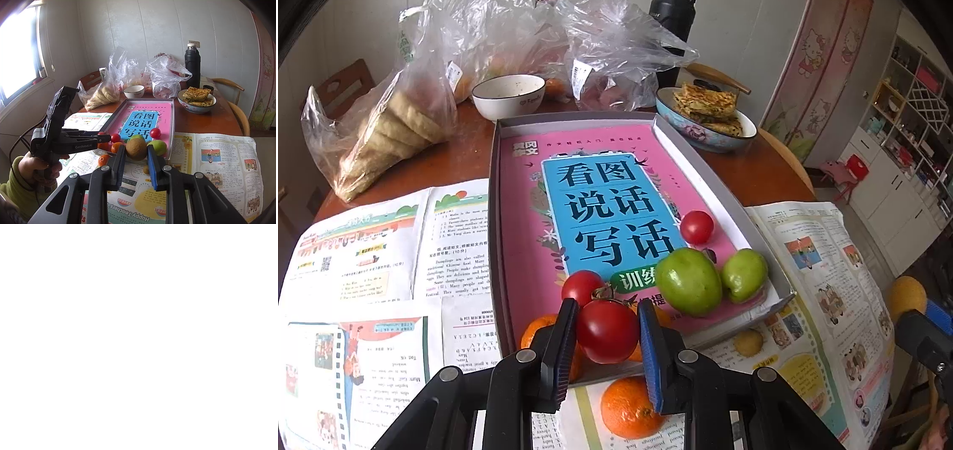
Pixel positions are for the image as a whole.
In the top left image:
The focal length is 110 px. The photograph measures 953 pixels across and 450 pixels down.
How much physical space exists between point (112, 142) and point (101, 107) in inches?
12.41

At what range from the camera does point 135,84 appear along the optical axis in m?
0.608

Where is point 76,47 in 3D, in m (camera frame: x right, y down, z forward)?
(-0.816, -0.977, 0.996)

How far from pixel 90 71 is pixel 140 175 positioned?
156.1cm

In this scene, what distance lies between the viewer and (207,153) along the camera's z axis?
0.778ft

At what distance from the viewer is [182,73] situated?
0.444 meters

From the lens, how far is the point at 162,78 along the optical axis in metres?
0.455

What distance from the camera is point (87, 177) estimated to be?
6.6 cm

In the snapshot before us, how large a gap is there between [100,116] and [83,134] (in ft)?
0.877

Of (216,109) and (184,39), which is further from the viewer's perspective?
(184,39)

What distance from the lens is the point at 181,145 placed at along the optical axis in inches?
11.06

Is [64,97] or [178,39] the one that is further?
[178,39]

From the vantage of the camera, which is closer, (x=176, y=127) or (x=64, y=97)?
(x=64, y=97)

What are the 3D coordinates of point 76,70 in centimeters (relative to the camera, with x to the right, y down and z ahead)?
(-79.4, -66.5, 111.8)

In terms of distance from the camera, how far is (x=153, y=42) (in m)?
0.912

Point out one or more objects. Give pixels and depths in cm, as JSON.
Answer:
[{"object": "newspaper", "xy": [215, 155], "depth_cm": 22.2}]

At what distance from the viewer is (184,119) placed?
374 mm

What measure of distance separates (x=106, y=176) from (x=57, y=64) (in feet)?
4.408
